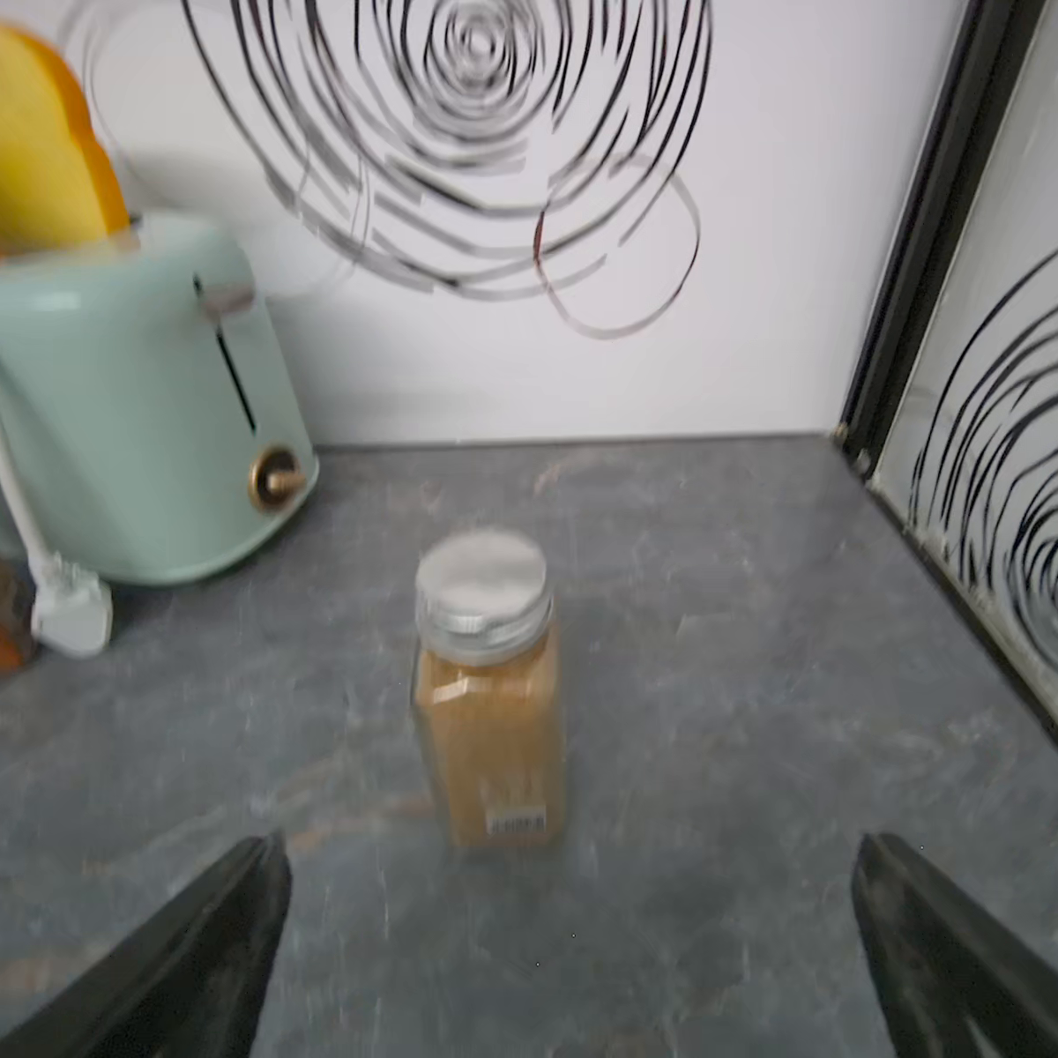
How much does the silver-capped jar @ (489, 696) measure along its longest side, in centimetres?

It comes to about 12 cm.

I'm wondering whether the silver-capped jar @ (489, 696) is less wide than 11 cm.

yes

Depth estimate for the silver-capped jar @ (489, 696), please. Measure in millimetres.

Roughly 183 mm.

